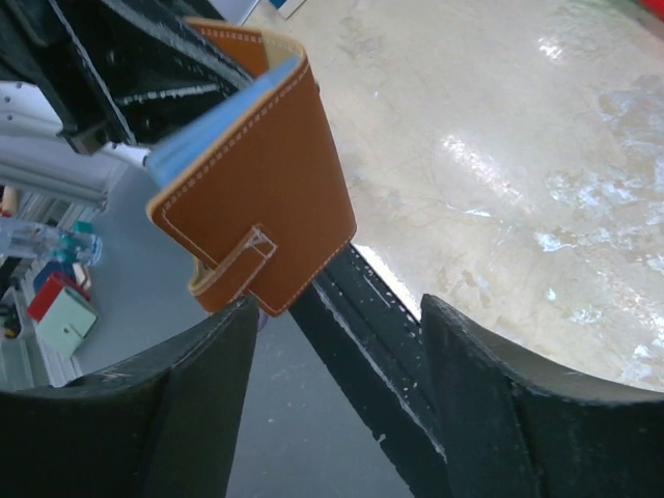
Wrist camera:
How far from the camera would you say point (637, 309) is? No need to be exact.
33 centimetres
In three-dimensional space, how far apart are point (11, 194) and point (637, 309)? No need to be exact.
124 centimetres
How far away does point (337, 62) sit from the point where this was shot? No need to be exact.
52 centimetres
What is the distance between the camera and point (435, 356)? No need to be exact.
13 centimetres
